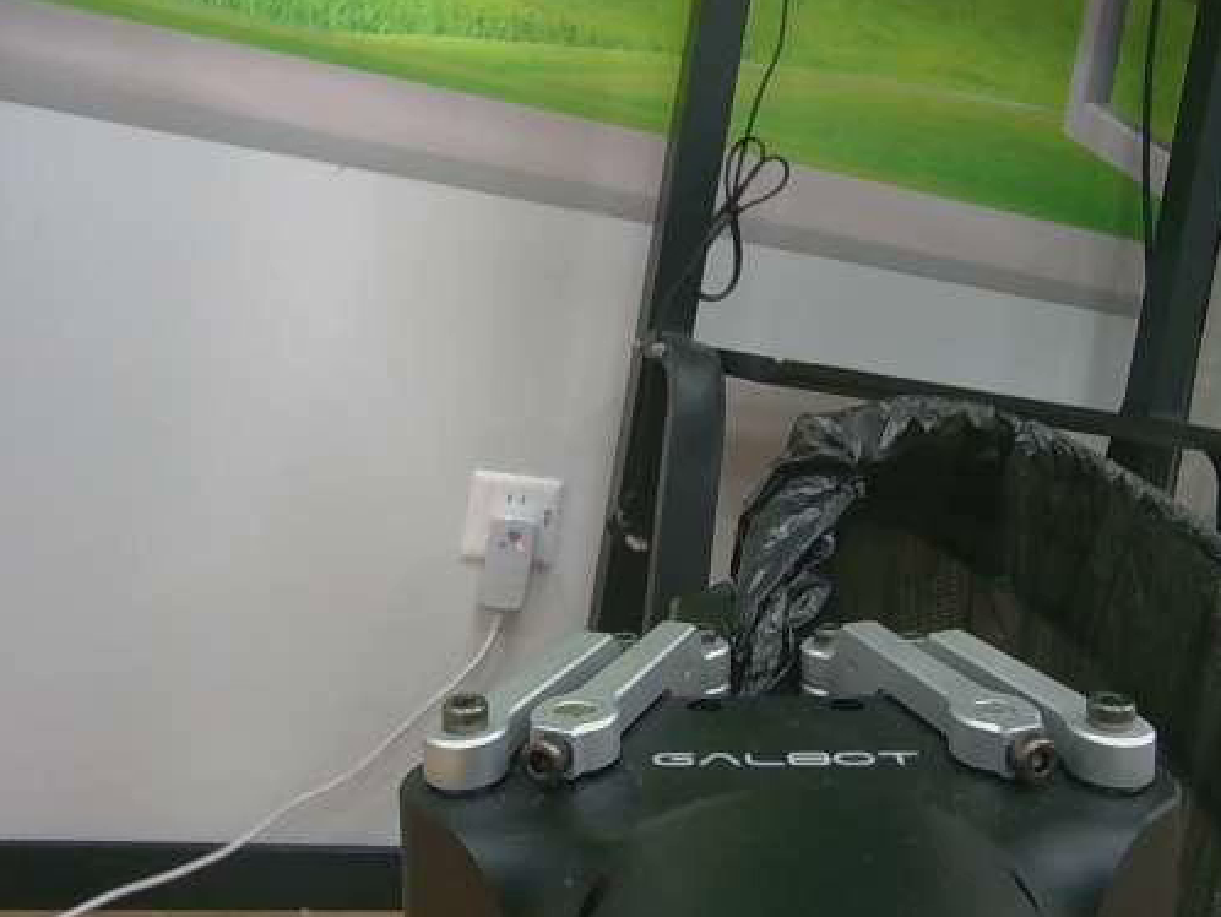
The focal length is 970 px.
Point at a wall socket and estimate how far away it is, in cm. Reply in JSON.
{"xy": [523, 498], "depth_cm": 90.6}
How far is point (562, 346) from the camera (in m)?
0.911
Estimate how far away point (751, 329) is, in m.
0.960
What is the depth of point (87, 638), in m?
0.830
